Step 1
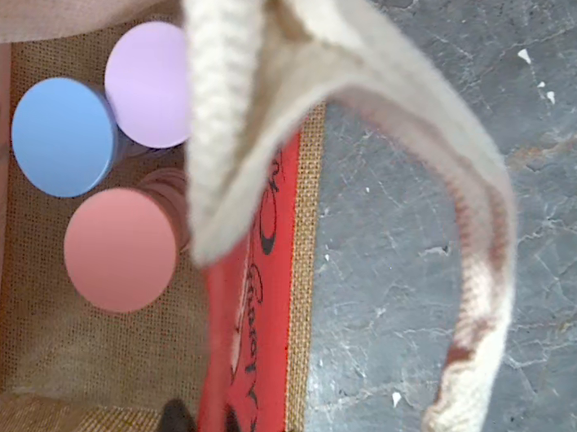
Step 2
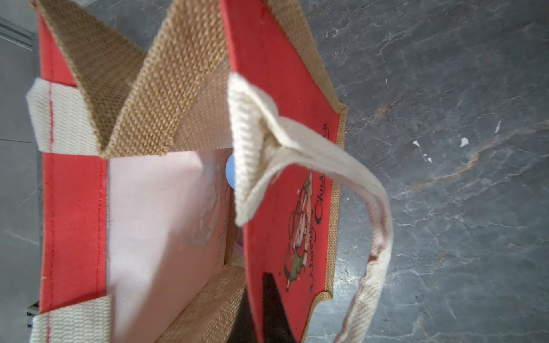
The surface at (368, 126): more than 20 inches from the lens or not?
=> no
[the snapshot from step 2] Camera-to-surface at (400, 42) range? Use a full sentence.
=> Along the camera's viewing axis, the surface at (400, 42) is 10.0 inches out.
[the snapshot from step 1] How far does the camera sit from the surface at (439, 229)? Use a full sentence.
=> The distance between the lens and the surface at (439, 229) is 12.6 inches.
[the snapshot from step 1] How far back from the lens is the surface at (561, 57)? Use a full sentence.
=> Seen from the camera, the surface at (561, 57) lies at a depth of 12.1 inches.
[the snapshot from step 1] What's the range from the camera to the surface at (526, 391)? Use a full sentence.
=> The image puts the surface at (526, 391) at a depth of 13.4 inches.
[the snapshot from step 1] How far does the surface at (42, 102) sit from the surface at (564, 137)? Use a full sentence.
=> From the surface at (564, 137) to the surface at (42, 102) it is 10.5 inches.
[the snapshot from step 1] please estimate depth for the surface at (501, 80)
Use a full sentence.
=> The depth of the surface at (501, 80) is 12.1 inches.
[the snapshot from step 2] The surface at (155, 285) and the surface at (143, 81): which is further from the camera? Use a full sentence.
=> When the surface at (155, 285) and the surface at (143, 81) are compared by camera distance, the farther is the surface at (155, 285).
